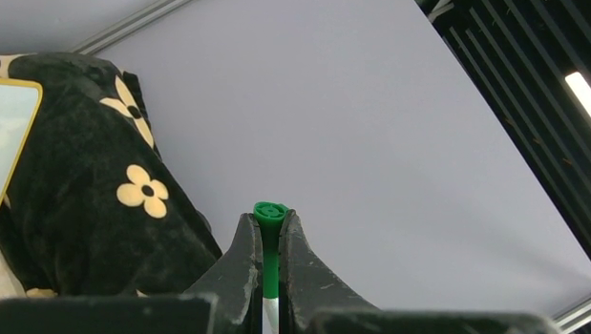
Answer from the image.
Input: What's the distance to the surface at [580, 44] from the camera position? Measure in m. A rough figure will do. Number only.
Output: 2.07
Input: Guess how far the surface at [154, 87] is from the lens. Measure in m. A rough figure will do. Number only.
Output: 0.94
Input: Less than 2 m between the lens and the surface at [359, 234]?
Output: Yes
Input: In this picture, how far from the camera is the surface at [307, 114]? Measure in m. A rough figure will do. Number only.
Output: 0.93
Input: What's the camera's distance to the surface at [348, 95]? Measure in m. A rough figure will do. Number only.
Output: 0.93
Input: Need depth of the surface at [557, 140] from the camera. Measure in m. A rough figure will do. Number only.
Output: 2.54
Input: How far is the surface at [198, 263] from where the picture was taken? Measure in m. A rough figure will do. Number only.
Output: 0.76
Input: Using depth, how far is the surface at [307, 114] from the surface at [557, 140]? Measure in m. A rough figure will do. Number only.
Output: 2.23
